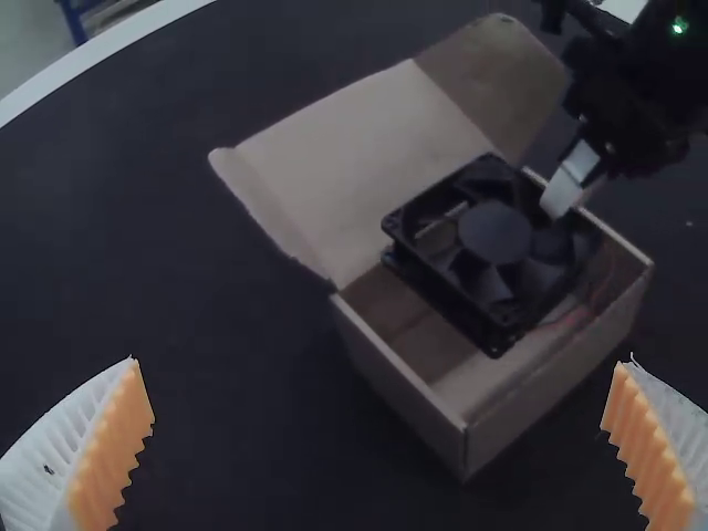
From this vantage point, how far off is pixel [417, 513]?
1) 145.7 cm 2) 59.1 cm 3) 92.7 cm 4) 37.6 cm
4) 37.6 cm
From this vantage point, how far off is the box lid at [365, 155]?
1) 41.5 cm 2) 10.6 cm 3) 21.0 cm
1) 41.5 cm
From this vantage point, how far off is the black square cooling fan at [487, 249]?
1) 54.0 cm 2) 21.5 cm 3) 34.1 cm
3) 34.1 cm
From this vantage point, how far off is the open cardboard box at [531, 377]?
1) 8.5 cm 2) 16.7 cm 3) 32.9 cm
3) 32.9 cm
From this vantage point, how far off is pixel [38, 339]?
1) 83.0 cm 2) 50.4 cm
2) 50.4 cm
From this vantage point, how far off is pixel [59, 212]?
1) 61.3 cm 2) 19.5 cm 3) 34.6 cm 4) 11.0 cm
1) 61.3 cm
